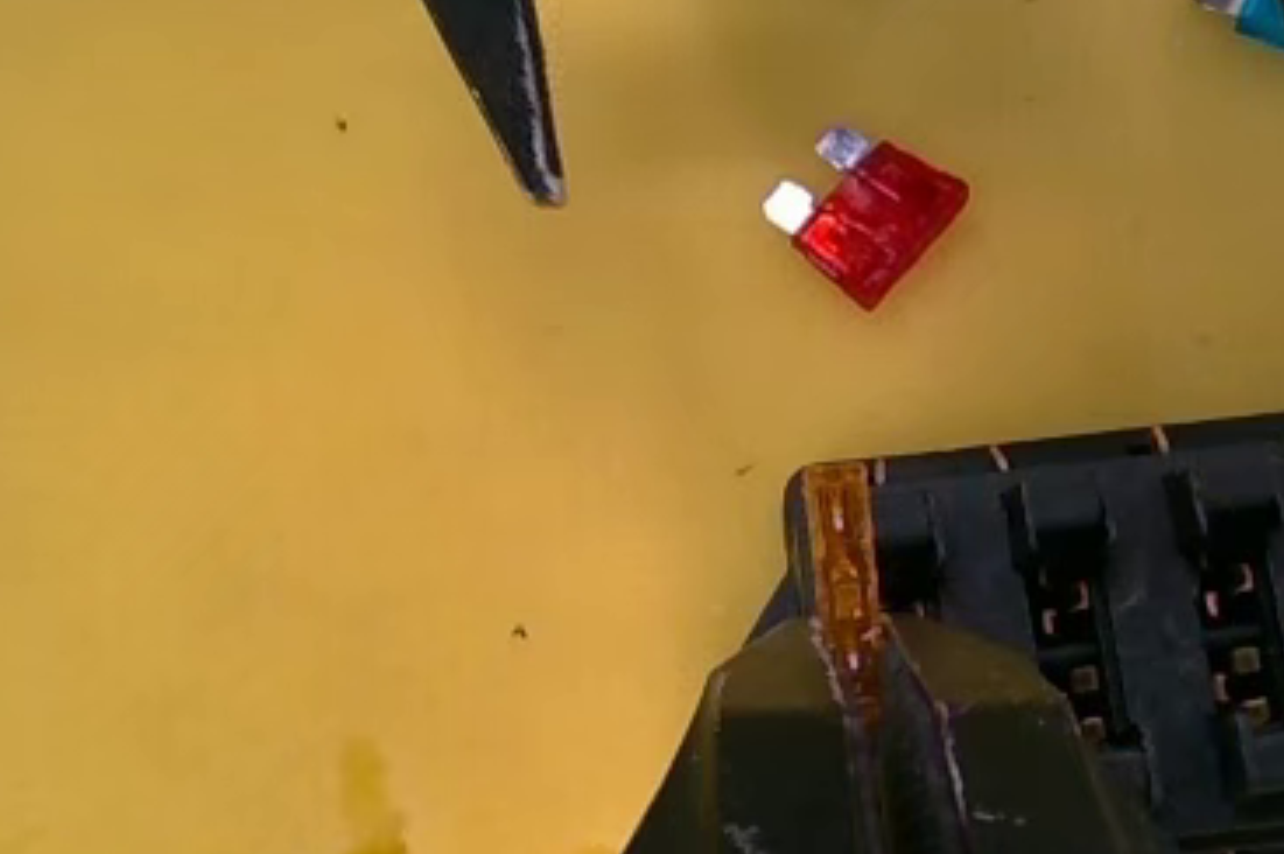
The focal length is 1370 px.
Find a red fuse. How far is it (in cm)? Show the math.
Position in the image: (890, 201)
Endpoints: (811, 263), (911, 154)
Apparent size = sqrt((911 - 811)^2 + (263 - 154)^2) = 148 px
Real size: about 1.9 cm
Distance from the camera = focal length * real size / apparent size = 1370 * 1.9 / 148 = 17.6 cm
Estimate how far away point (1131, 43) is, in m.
0.174
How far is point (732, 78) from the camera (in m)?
0.173
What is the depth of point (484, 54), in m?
0.116
